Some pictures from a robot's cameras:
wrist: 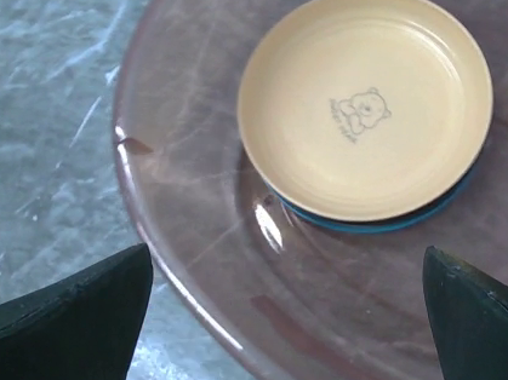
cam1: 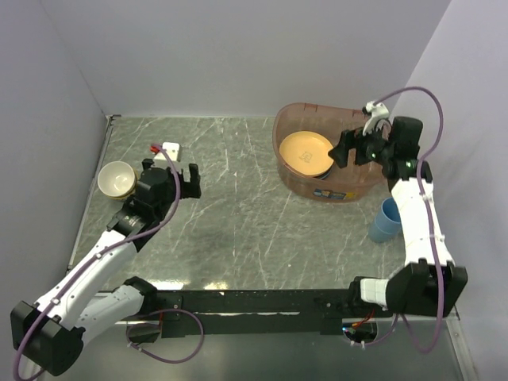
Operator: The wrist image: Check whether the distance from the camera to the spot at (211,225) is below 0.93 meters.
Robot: Yes.
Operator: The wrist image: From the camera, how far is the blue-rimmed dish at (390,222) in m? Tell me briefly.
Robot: Looks like 0.371 meters.
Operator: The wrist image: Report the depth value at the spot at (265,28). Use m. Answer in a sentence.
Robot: The camera is 0.479 meters from the spot at (265,28).
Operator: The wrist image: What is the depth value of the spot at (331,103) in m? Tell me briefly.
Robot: Maybe 0.401 meters.
